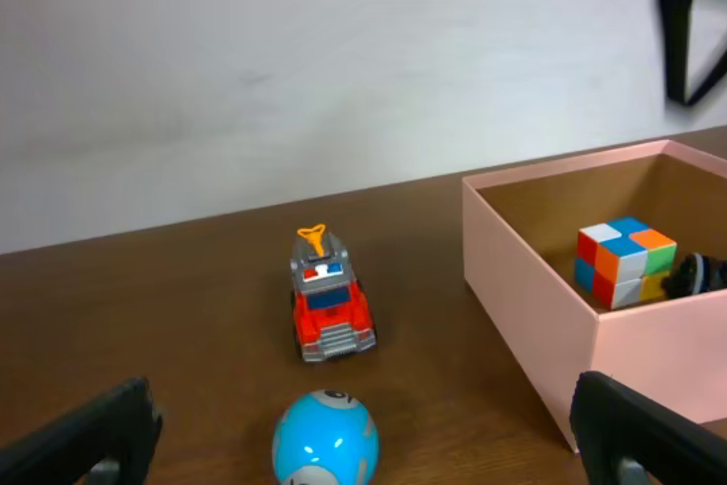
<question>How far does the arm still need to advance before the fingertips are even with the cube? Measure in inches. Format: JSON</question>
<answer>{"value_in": 8.6}</answer>
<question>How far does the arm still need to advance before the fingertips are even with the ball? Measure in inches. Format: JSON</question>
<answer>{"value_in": 3.5}</answer>
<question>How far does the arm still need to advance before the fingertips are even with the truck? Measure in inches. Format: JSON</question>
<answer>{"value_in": 8.3}</answer>
